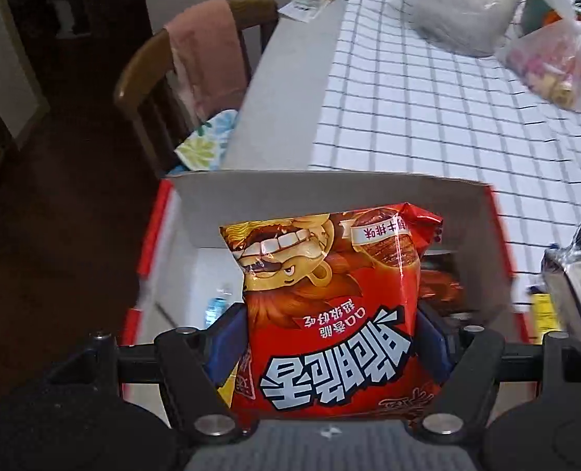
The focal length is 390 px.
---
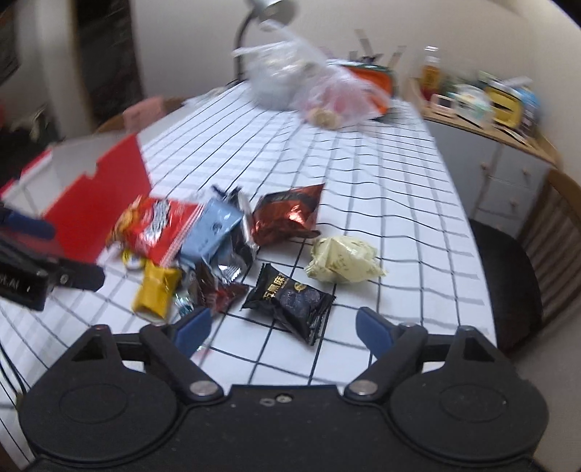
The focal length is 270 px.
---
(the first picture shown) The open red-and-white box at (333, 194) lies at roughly 0.327 meters from the camera.
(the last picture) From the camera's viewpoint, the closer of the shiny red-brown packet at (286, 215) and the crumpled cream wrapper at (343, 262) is the crumpled cream wrapper.
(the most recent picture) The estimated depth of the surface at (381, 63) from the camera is 0.818 meters.
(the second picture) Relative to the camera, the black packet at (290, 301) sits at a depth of 0.226 meters.
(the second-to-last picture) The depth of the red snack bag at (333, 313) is 0.139 meters.
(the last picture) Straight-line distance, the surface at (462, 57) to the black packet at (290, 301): 1.130 meters.
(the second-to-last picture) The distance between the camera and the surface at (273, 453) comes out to 0.056 meters.
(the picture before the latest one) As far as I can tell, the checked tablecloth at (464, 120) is 0.503 meters from the camera.
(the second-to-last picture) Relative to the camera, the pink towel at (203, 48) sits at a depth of 0.696 meters.
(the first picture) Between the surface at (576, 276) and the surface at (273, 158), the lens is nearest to the surface at (576, 276).
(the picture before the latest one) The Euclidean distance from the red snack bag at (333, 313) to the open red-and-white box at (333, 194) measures 0.199 meters.
